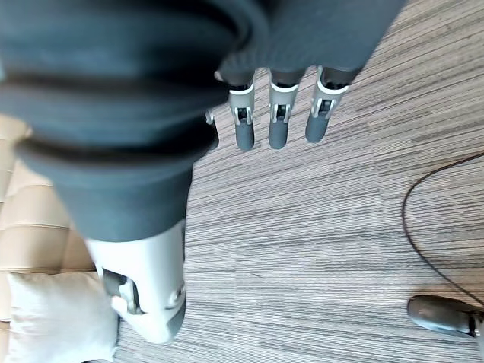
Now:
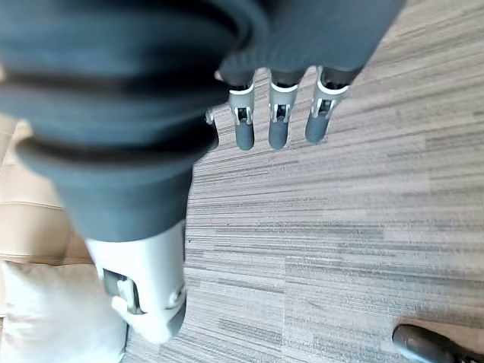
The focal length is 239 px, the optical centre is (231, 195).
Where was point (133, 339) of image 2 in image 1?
[124, 334]
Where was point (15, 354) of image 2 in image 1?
[21, 348]
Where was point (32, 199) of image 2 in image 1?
[33, 221]
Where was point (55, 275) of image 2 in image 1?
[53, 282]
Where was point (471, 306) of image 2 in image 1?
[360, 255]
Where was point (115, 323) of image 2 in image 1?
[106, 321]
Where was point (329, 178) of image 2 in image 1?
[261, 174]
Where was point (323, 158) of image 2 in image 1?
[255, 159]
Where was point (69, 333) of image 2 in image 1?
[66, 329]
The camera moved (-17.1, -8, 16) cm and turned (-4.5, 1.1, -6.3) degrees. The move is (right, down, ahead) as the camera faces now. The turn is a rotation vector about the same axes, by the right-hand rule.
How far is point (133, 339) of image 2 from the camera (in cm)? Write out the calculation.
In image 1: (124, 334)
Lens distortion: small
Without the rotation = (124, 334) rotated by (4.5, -1.1, 6.3) degrees = (110, 299)
Disparity in y = 299 - 339 = -40 px
Pixels from centre = 299 - 195 = 104 px
Depth = (focal length · move down - pixels from centre · move ahead) / disparity = (239 · (-8) - 104 · 16) / (-40) = (-1912 - 1664) / (-40) = -3576 / (-40) = 89.4 cm
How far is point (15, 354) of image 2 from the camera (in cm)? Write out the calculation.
In image 1: (21, 348)
Lens distortion: small
Without the rotation = (21, 348) rotated by (4.5, -1.1, 6.3) degrees = (8, 302)
Disparity in y = 302 - 354 = -52 px
Pixels from centre = 302 - 195 = 107 px
Depth = (focal length · move down - pixels from centre · move ahead) / disparity = (239 · (-8) - 107 · 16) / (-52) = (-1912 - 1712) / (-52) = -3624 / (-52) = 69.7 cm
